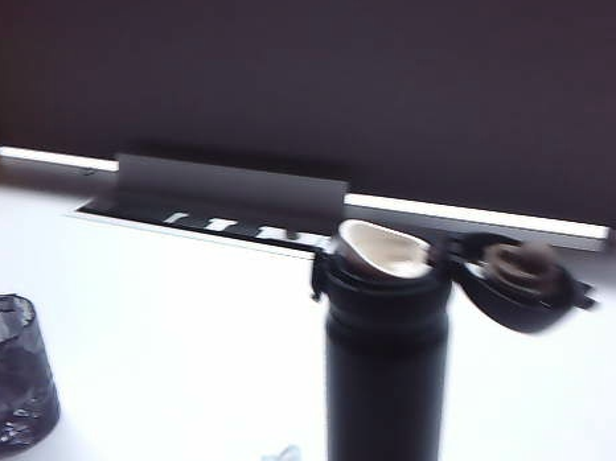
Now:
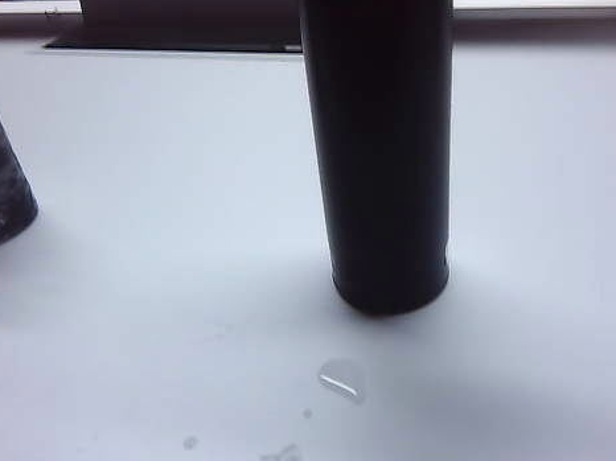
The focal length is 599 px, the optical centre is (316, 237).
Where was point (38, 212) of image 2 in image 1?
[61, 413]
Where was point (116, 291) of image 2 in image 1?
out of view
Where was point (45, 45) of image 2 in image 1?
[82, 208]
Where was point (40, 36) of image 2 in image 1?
[76, 192]
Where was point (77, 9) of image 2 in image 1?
[112, 169]
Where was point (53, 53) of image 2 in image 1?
[90, 220]
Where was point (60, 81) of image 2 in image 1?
[91, 253]
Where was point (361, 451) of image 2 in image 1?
out of view
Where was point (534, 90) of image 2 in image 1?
hidden
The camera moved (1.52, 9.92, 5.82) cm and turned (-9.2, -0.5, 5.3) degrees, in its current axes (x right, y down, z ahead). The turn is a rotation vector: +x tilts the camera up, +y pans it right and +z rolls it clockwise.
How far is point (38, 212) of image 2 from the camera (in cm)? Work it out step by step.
Same point in image 1: (61, 413)
Lens distortion: small
With the camera's turn undone = (61, 413) rotated by (9.2, 0.5, -5.3) degrees = (88, 333)
Disparity in y = 333 - 212 = 121 px
Pixels from centre = 333 - 237 = 96 px
Depth = (focal length · move down - pixels from centre · move ahead) / disparity = (599 · 9.92 - 96 · 5.82) / 121 = (5942.08 - 558.72) / 121 = 5383.36 / 121 = 44.5 cm
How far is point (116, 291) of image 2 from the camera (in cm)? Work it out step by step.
Same point in image 1: out of view, so can't triangulate
Depth by eye ≈ 36.1 cm
